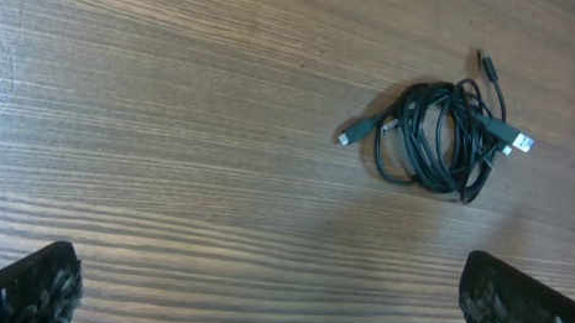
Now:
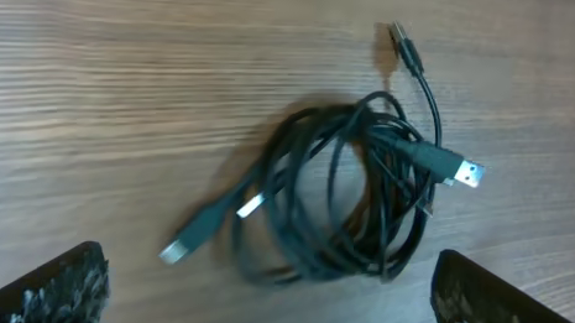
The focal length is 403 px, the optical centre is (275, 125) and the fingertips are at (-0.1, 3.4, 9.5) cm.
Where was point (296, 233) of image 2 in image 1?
[416, 149]
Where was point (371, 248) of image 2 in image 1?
[457, 176]
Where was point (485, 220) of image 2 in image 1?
[524, 200]
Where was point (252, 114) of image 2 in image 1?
[393, 76]
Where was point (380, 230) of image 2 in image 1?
[464, 165]
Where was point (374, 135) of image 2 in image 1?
[462, 108]
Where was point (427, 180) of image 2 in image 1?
[492, 147]
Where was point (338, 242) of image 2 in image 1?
[441, 164]
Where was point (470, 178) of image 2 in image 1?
[522, 145]
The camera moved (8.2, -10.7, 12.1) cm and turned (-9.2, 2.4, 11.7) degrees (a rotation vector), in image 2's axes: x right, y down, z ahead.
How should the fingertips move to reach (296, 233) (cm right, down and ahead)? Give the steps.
Match in image 1: (416, 149)
Lens distortion: small
Corrected for the turn = (416, 149) rotated by (9.2, -2.4, -11.7) degrees = (394, 57)
Disparity in y = 57 - 233 = -176 px
Pixels from centre = 57 - 125 = -68 px
Depth = (focal length * move down - pixels from centre * move ahead) / disparity = (403 * (-10.7) - (-68) * 12.1) / (-176) = (-4312.1 - (-822.8)) / (-176) = -3489.3 / (-176) = 19.8 cm
Right of the camera = (x - centre x) * depth / focal length = (296 - 275) * 19.8 / 403 = 1.0 cm
Down from the camera = (y - centre y) * depth / focal length = (233 - 125) * 19.8 / 403 = 5.3 cm
From the fingertips = (right, down, depth) - fingertips = (1.0, 5.3, 19.8) - (-0.1, 3.4, 9.5) = (1.1, 1.9, 10.3) cm
If I closed now, would that point be between the fingertips? no
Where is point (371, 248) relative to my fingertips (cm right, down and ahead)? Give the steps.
Match in image 1: (457, 176)
Lens distortion: small
Corrected for the turn = (457, 176) rotated by (9.2, -2.4, -11.7) degrees = (437, 76)
Disparity in y = 76 - 248 = -172 px
Pixels from centre = 76 - 125 = -49 px
Depth = (focal length * move down - pixels from centre * move ahead) / disparity = (403 * (-10.7) - (-49) * 12.1) / (-172) = (-4312.1 - (-592.9)) / (-172) = -3719.2 / (-172) = 21.6 cm
Right of the camera = (x - centre x) * depth / focal length = (371 - 275) * 21.6 / 403 = 5.1 cm
Down from the camera = (y - centre y) * depth / focal length = (248 - 125) * 21.6 / 403 = 6.6 cm
From the fingertips = (right, down, depth) - fingertips = (5.1, 6.6, 21.6) - (-0.1, 3.4, 9.5) = (5.2, 3.2, 12.1) cm
If I closed now, would that point be between the fingertips? no
